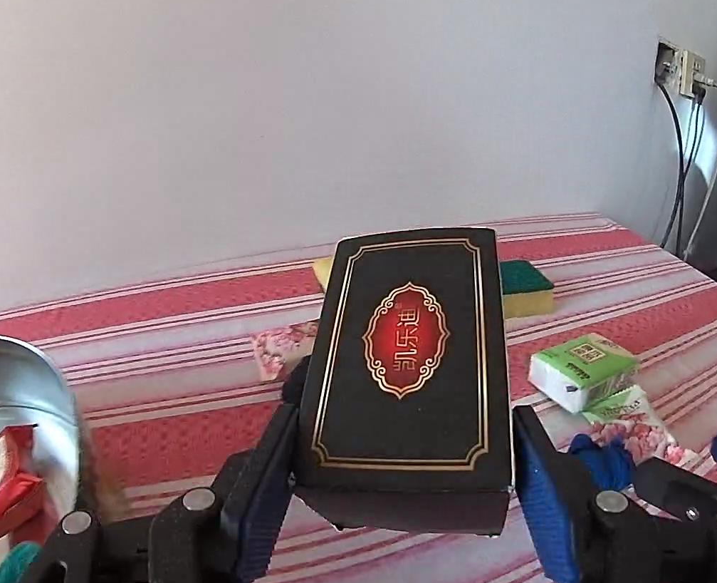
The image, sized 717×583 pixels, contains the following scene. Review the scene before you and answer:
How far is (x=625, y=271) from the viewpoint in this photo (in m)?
0.46

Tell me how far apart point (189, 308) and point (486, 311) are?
316 millimetres

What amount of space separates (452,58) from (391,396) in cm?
42.9

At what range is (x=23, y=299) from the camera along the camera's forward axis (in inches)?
15.29

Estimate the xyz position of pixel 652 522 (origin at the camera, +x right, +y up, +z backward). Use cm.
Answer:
(5.3, -4.3, -6.0)

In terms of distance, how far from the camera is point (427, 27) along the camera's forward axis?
1.305ft

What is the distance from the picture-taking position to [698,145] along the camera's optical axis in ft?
2.07

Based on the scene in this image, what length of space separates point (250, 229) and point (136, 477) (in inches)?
11.45

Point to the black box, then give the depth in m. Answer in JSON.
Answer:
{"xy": [411, 373], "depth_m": 0.116}

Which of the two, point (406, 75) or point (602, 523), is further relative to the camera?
point (406, 75)

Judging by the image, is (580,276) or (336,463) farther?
(580,276)

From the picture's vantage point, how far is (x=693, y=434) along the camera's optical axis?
0.777ft

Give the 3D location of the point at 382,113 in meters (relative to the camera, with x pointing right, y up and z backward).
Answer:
(0.023, 0.186, -0.436)

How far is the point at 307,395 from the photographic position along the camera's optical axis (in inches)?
4.76

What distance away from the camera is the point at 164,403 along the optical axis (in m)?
0.28

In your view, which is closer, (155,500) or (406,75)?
(155,500)

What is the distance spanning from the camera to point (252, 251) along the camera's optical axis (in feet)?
1.53

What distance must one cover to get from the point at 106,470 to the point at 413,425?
0.22m
